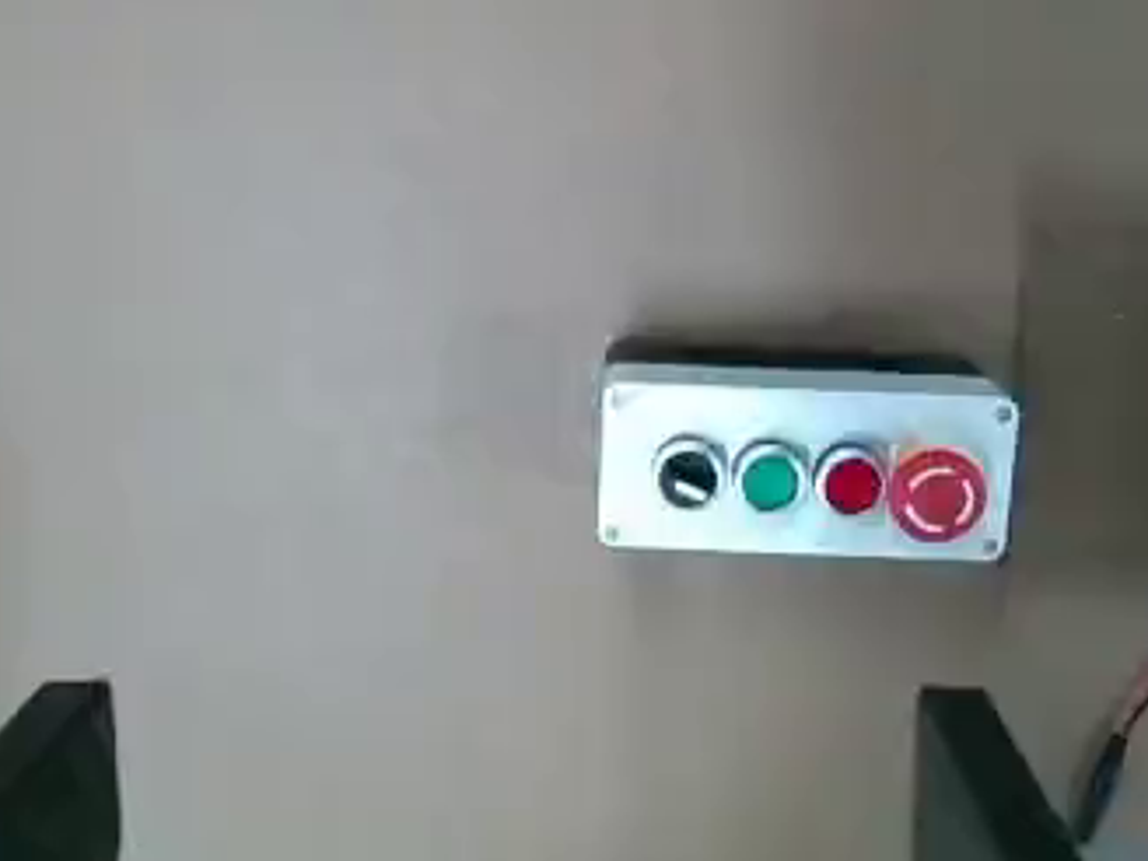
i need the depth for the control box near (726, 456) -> 55.6 cm
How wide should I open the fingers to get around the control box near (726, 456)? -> 7.8 cm
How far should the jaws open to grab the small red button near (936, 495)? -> 3.8 cm
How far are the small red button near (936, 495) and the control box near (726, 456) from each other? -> 8.5 cm
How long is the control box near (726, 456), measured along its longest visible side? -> 16.9 cm
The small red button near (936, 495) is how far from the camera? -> 54.3 cm
